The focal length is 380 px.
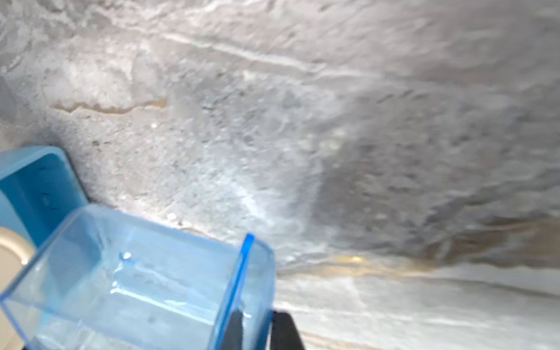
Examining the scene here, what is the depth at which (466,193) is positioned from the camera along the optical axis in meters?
0.091

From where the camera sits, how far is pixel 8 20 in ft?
0.452

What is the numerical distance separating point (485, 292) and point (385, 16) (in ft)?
0.226

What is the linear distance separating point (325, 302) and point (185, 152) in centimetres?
6.5

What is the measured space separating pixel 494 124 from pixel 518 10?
0.85 inches

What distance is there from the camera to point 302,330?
14.2 centimetres

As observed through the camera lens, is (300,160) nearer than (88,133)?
Yes

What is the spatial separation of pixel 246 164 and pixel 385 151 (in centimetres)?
4.3

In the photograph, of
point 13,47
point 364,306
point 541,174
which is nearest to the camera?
point 541,174

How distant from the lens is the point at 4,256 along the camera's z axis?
0.135 meters

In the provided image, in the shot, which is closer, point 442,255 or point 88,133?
point 442,255

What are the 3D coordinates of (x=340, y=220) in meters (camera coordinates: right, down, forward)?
(0.017, 0.011, 0.111)

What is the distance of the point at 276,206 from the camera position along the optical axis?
0.120 meters

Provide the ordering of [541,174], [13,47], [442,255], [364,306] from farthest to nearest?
1. [13,47]
2. [364,306]
3. [442,255]
4. [541,174]

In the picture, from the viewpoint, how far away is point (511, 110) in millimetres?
78

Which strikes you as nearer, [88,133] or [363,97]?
[363,97]

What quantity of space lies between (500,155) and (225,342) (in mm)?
69

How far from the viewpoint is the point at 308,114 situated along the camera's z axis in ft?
0.324

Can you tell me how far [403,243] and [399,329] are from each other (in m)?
0.030

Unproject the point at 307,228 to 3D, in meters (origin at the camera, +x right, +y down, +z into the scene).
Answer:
(0.008, 0.014, 0.118)

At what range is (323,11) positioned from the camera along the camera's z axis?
3.30 inches

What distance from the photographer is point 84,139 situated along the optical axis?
0.495 ft

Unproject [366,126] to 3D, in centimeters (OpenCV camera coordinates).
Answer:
(2.1, -1.2, 9.3)
